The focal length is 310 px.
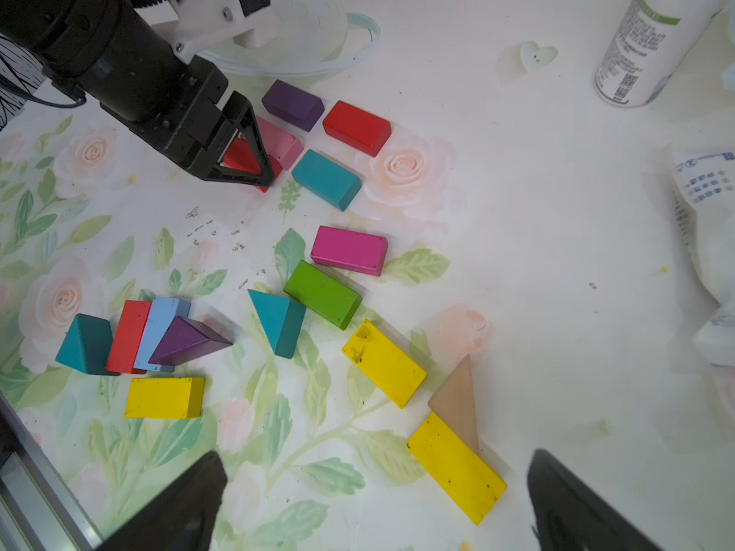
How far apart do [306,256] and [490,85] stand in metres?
0.225

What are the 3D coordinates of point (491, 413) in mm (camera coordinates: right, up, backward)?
(86, -90, -209)

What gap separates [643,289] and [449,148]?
0.179m

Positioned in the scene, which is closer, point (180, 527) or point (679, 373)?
point (180, 527)

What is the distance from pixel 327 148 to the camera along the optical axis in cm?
30.7

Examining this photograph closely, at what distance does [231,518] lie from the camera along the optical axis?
226 mm

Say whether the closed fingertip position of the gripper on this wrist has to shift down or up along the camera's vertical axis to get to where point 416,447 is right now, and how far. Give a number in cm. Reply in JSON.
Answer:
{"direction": "down", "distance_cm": 5.3}

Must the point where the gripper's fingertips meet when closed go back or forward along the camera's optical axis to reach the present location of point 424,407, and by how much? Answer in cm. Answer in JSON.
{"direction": "forward", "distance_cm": 12.7}

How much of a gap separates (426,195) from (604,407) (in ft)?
0.634

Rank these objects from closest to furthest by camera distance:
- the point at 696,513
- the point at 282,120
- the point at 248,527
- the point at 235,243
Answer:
1. the point at 696,513
2. the point at 248,527
3. the point at 235,243
4. the point at 282,120

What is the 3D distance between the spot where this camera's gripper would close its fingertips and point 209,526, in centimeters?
4.9

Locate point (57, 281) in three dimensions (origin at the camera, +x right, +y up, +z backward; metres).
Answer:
(-0.326, -0.006, -0.332)

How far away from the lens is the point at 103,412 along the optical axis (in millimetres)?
275

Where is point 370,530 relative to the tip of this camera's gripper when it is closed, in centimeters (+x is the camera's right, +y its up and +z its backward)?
(-0.1, -10.8, -11.1)

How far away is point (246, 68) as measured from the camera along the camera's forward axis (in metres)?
0.365

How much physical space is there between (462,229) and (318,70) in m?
0.232

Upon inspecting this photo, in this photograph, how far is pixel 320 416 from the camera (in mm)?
233

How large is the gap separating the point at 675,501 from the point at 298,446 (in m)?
0.243

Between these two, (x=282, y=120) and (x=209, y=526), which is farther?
(x=282, y=120)

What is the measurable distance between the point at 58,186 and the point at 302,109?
310 mm

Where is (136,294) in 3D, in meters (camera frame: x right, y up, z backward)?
(-0.224, -0.017, -0.305)

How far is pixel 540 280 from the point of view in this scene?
22.8cm

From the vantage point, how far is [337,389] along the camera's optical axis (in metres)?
0.237

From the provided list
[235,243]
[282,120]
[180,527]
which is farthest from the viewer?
[282,120]

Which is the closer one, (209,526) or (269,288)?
(209,526)

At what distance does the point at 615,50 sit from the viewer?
0.767ft

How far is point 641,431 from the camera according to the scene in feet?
0.617
